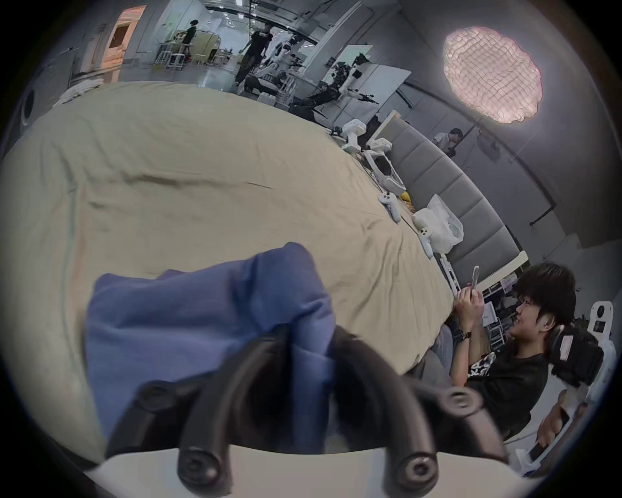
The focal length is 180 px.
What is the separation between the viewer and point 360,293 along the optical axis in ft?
0.932

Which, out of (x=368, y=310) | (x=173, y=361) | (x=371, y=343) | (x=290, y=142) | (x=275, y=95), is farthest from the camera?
(x=275, y=95)

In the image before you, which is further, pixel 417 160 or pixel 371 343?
pixel 417 160

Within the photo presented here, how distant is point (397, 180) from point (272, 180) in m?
0.676

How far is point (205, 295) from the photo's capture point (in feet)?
0.414

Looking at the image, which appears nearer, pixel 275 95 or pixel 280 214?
pixel 280 214

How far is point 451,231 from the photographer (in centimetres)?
65.0

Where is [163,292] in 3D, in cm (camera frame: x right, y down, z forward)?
(-11.6, 3.4, 11.1)

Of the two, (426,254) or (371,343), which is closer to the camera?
(371,343)

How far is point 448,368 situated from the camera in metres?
0.386

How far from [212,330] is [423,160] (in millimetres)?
1143

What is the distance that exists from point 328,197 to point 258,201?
18.6 cm

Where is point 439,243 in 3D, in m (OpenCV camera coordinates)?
(0.558, -0.028, 0.677)

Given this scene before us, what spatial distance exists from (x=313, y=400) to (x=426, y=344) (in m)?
0.358

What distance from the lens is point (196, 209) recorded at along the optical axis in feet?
0.675

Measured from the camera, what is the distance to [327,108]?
10.649 ft

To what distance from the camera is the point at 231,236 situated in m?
0.216

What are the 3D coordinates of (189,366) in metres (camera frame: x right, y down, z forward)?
(-0.088, 0.084, 0.095)

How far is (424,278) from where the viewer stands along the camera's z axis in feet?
1.555

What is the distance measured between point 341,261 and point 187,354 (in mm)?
253

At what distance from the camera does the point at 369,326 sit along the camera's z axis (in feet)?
0.830

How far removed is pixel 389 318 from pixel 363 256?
0.129 meters

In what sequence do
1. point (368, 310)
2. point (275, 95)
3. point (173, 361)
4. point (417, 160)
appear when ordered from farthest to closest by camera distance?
point (275, 95)
point (417, 160)
point (368, 310)
point (173, 361)
